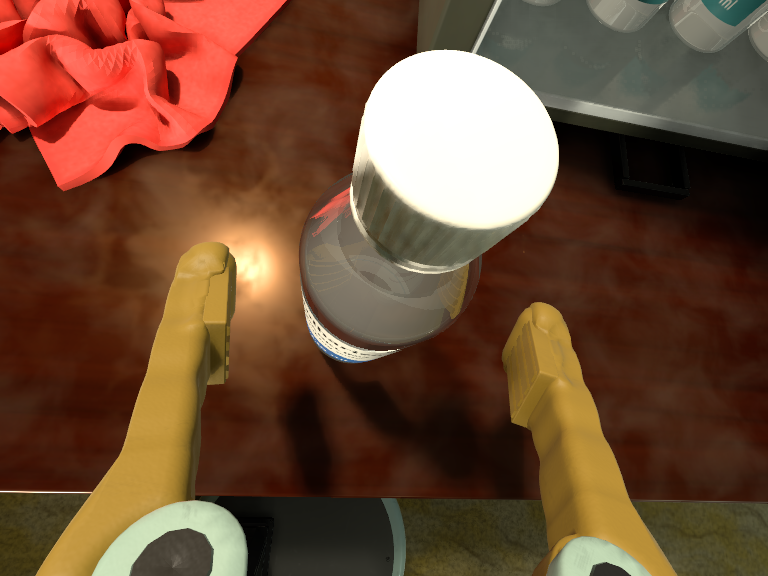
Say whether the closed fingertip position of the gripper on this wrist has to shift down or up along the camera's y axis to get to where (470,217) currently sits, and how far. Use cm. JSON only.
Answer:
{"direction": "up", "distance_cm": 1.7}

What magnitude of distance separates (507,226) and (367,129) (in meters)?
0.026

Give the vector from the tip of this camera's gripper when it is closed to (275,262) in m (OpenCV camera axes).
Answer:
(-0.070, -0.024, 0.106)

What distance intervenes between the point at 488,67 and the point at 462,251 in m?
0.032

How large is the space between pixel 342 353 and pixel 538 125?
125mm

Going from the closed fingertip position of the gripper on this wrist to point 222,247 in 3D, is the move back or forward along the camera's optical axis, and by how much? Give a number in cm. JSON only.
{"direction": "back", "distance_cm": 2.1}

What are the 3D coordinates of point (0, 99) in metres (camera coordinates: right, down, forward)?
(-0.225, -0.111, 0.215)

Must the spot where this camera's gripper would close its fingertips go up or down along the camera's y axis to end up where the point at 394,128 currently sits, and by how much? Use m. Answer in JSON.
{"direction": "up", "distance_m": 0.031}

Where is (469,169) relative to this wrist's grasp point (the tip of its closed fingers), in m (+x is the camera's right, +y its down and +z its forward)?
(0.015, -0.025, -0.079)

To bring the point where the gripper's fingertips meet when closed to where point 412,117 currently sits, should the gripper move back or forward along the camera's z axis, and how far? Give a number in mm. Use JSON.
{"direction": "back", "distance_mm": 78}

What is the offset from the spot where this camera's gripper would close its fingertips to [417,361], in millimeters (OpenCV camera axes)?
(24, 42, 107)

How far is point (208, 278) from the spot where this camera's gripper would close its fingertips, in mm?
58

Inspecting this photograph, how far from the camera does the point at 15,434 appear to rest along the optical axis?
195 millimetres

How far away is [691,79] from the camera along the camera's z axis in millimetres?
299

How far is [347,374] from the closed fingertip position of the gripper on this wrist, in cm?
11.0

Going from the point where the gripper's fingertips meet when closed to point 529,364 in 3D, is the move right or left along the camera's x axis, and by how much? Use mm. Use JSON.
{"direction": "right", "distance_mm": 46}

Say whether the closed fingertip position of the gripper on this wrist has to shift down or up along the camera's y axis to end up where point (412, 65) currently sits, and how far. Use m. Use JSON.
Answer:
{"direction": "up", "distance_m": 0.043}

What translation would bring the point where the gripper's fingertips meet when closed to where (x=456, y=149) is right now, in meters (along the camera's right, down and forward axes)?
(0.013, -0.029, -0.078)

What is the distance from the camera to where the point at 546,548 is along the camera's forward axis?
95.4cm

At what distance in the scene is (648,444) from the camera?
0.258 m
